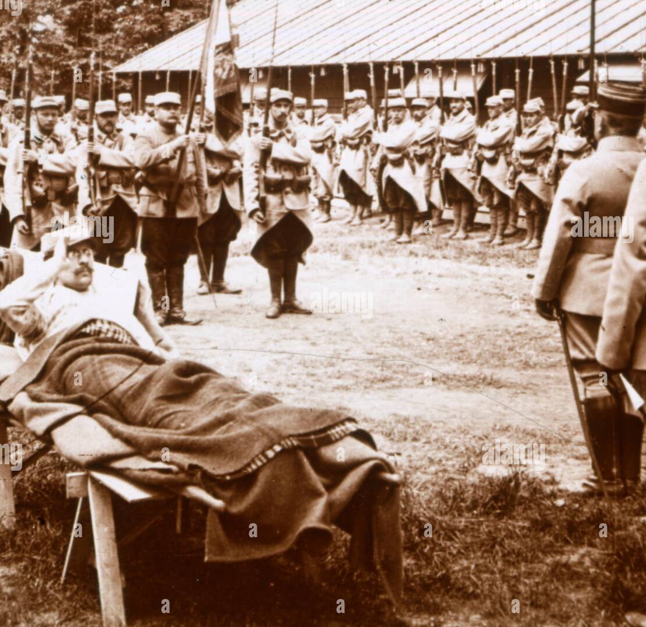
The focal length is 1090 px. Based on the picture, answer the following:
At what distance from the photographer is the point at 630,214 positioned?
3484 millimetres

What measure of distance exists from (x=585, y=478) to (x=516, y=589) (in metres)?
1.43

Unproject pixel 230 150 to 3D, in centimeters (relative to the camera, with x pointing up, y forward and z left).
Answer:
(155, 1039, 88)

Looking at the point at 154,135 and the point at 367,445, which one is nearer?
the point at 367,445

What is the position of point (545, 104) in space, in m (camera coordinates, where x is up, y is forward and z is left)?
(3.26, 16.98, -3.47)

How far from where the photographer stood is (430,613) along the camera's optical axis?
3.86 metres

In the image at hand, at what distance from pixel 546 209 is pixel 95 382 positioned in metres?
10.9

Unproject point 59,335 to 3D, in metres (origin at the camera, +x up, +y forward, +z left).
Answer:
(-0.09, 4.62, 1.11)

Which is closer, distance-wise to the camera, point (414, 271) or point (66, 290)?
point (66, 290)

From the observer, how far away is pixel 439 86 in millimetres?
17062

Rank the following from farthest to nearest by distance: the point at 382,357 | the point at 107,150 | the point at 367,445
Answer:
the point at 107,150 → the point at 382,357 → the point at 367,445

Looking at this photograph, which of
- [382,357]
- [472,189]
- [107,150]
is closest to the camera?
[382,357]

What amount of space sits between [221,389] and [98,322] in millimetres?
970

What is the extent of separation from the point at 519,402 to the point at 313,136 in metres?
11.9

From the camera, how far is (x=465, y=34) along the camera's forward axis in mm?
16724

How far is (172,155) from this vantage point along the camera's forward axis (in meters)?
9.19

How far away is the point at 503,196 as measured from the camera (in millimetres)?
15004

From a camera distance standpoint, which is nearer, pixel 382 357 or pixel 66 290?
pixel 66 290

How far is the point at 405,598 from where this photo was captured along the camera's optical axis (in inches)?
156

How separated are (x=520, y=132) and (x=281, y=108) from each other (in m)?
6.38

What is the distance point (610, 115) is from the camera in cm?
468

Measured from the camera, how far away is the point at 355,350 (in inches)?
327

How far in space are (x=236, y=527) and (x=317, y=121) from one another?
1578cm
